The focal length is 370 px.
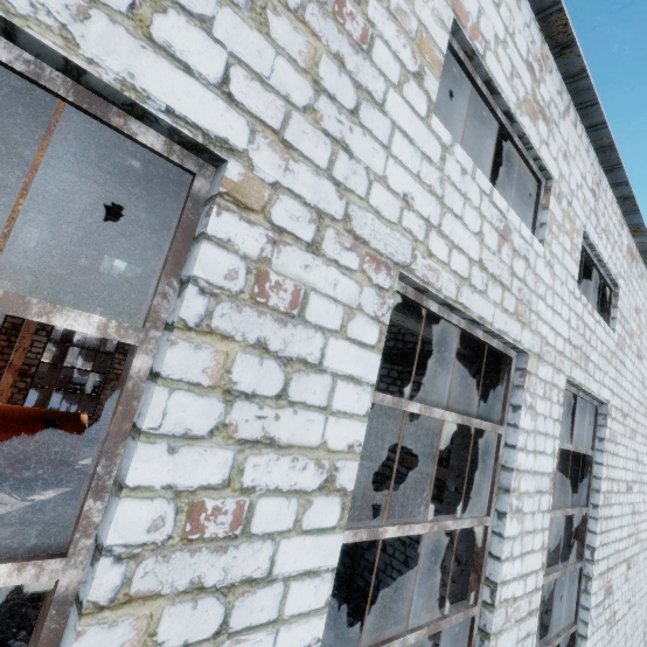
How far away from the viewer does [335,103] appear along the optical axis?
8.08ft

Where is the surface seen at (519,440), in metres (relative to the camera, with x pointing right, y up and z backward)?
(2.42, -1.44, -4.79)

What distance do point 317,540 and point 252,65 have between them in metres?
2.94

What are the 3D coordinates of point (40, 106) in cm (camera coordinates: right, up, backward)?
(-161, 123, -201)

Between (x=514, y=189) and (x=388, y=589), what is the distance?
1080 cm

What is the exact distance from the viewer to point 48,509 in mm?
11058

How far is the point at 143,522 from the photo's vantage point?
1.76 meters

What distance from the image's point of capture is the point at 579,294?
6.33 meters

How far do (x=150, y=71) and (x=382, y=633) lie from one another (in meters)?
4.53

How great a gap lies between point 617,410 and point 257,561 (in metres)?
9.17

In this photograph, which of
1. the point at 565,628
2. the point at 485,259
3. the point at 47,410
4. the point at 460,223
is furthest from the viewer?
the point at 47,410

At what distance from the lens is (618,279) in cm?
818

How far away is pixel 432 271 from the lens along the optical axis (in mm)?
3336

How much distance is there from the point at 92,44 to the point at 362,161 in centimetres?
171

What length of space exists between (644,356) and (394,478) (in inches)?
301

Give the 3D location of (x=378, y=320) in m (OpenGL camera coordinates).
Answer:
(0.42, 0.03, -2.86)

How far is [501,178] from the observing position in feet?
26.6

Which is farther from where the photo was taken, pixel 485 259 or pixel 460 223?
pixel 485 259

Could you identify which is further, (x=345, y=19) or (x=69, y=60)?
(x=345, y=19)

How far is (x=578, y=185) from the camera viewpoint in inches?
241

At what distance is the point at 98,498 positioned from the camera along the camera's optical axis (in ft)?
5.78

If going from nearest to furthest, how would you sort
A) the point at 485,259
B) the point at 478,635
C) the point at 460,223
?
1. the point at 460,223
2. the point at 485,259
3. the point at 478,635

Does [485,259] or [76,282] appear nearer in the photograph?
[485,259]
